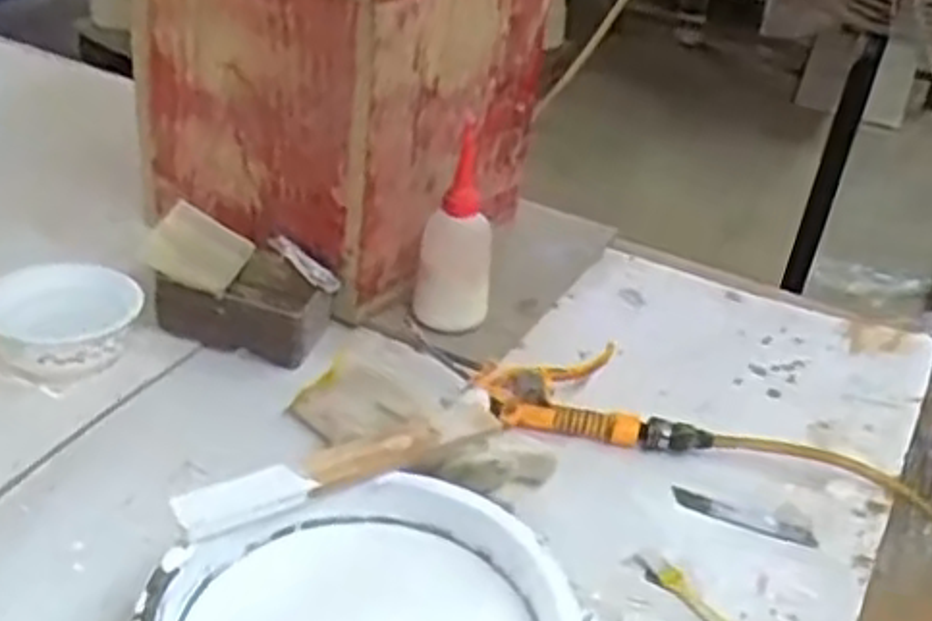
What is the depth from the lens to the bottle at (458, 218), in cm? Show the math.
Edge pixels: (474, 125), (444, 336)
Physical size across the line of sight ≈ 17.5 cm
Size in the image = √((474 - 444)² + (336 - 125)²) = 213 px
Focal length ≈ 1080 px
Depth = focal length × physical size / size in the image = 1080 × 17.5 / 213 = 88.7 cm
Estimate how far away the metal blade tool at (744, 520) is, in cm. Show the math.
Edge pixels: (672, 497), (816, 538)
Physical size across the line of sight ≈ 10.6 cm
Size in the image = √((816 - 672)² + (538 - 497)²) = 150 px
Depth = focal length × physical size / size in the image = 1080 × 10.6 / 150 = 76.3 cm
